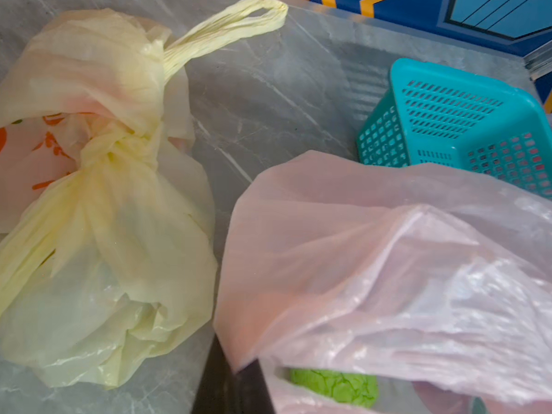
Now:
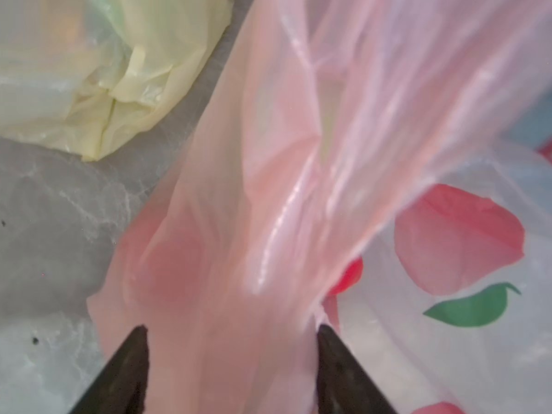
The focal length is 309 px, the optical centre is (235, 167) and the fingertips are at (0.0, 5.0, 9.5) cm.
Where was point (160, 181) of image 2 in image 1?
[159, 384]
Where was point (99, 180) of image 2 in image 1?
[110, 393]
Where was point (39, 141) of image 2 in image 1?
[74, 381]
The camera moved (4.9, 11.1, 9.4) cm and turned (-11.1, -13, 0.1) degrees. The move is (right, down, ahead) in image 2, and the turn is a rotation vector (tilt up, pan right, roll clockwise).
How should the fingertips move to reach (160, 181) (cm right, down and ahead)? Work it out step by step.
In image 1: (159, 384)
Lens distortion: small, but non-square pixels can throw off triangulation
Depth ≈ 20.3 cm
Right of the camera = (x − centre x) × depth / focal length = (160 − 235) × 20.3 / 309 = -4.9 cm
Down from the camera = (y − centre y) × depth / focal length = (181 − 167) × 20.3 / 309 = 0.9 cm
From the fingertips = (right, down, depth) − fingertips = (-4.9, 0.9, 20.3) − (0.0, 5.0, 9.5) = (-4.9, -4.1, 10.8) cm
Would closing now pinch that exact spot? no
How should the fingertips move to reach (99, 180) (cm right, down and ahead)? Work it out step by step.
In image 1: (110, 393)
Lens distortion: small, but non-square pixels can throw off triangulation
Depth ≈ 20.1 cm
Right of the camera = (x − centre x) × depth / focal length = (99 − 235) × 20.1 / 309 = -8.8 cm
Down from the camera = (y − centre y) × depth / focal length = (180 − 167) × 20.1 / 309 = 0.8 cm
From the fingertips = (right, down, depth) − fingertips = (-8.8, 0.8, 20.1) − (0.0, 5.0, 9.5) = (-8.8, -4.2, 10.6) cm
Would closing now pinch that exact spot? no
